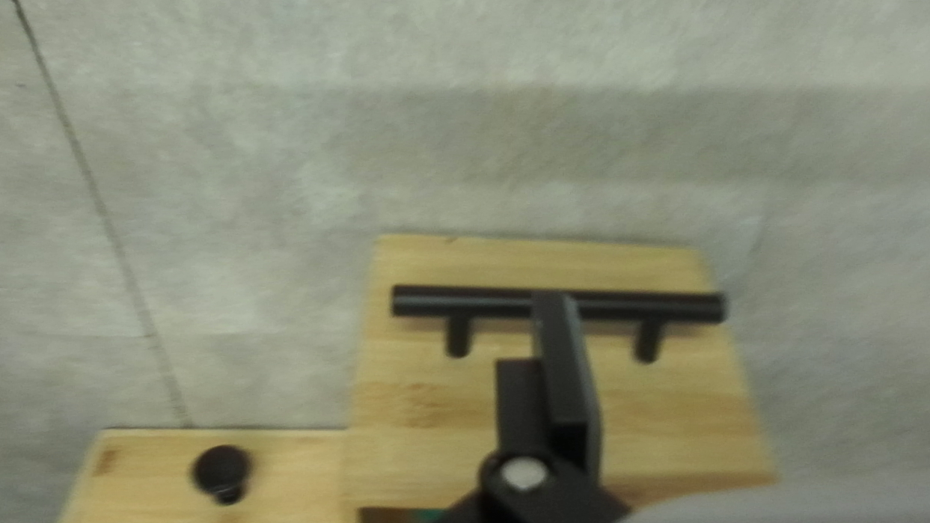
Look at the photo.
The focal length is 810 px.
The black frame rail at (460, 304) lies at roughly 31.1 cm from the camera.
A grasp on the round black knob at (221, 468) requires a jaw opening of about 3.1 cm.
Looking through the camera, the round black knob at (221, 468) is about 44.0 cm away.
